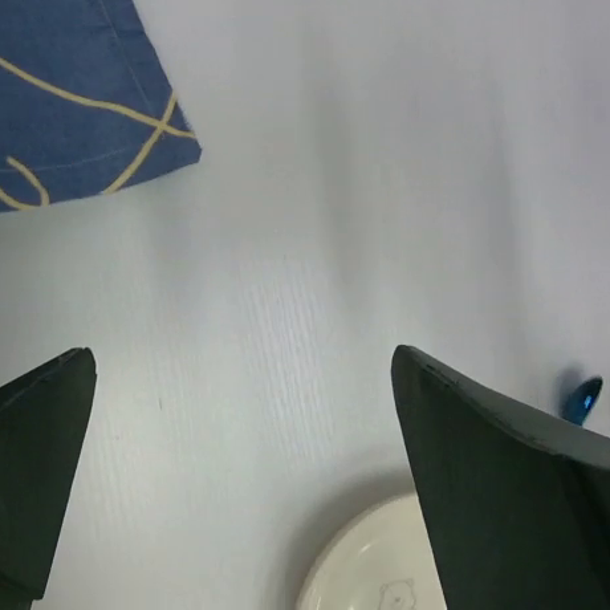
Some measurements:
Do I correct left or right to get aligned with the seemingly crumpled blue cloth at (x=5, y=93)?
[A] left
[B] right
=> A
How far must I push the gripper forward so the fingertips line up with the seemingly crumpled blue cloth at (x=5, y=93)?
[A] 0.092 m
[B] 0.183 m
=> B
